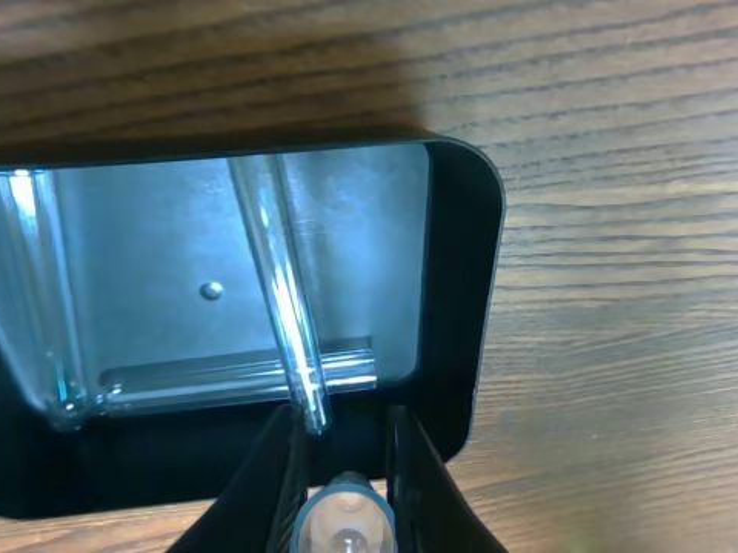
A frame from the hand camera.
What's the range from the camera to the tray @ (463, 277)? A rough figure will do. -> 170 mm.
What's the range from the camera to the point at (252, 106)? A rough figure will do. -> 156 mm.
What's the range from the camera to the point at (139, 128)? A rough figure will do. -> 153 mm.
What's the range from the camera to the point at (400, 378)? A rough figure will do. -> 219 mm.
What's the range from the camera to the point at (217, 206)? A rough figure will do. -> 170 mm.
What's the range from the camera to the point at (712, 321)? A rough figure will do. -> 238 mm.
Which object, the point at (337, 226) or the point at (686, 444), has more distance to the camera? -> The point at (686, 444).
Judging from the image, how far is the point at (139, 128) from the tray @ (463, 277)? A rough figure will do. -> 114 mm.
